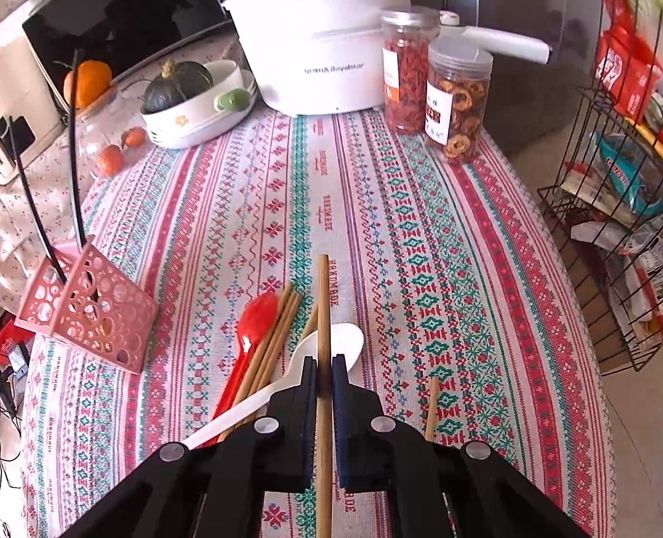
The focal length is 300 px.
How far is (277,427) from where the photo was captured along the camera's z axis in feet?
0.230

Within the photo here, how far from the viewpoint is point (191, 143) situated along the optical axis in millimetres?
351

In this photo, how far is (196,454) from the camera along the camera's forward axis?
0.204 ft

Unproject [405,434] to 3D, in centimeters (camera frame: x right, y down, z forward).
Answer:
(2.0, 4.4, 7.1)

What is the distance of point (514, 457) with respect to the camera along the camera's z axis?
138 mm

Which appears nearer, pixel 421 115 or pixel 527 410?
pixel 527 410

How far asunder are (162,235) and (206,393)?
179mm

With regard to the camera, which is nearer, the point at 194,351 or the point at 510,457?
the point at 510,457

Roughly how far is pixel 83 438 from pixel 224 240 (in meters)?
0.240

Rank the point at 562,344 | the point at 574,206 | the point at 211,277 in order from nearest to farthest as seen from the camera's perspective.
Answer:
the point at 562,344, the point at 211,277, the point at 574,206

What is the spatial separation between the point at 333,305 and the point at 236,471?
0.167 m

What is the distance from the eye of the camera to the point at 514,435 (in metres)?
0.147

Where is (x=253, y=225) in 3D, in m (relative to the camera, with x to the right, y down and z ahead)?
(-0.071, -0.041, 0.272)

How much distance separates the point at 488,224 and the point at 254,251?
0.205 meters

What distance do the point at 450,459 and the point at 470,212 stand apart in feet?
0.751

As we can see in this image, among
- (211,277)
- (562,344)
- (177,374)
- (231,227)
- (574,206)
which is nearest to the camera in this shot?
(562,344)

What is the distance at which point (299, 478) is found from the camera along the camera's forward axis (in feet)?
0.188

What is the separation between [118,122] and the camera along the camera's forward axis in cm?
33.8

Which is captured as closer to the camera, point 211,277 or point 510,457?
point 510,457

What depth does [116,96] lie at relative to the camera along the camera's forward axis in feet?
1.033

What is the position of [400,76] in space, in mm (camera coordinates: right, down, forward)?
(69, -195, 256)

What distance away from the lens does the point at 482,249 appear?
8.90 inches

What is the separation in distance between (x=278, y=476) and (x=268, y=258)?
207mm
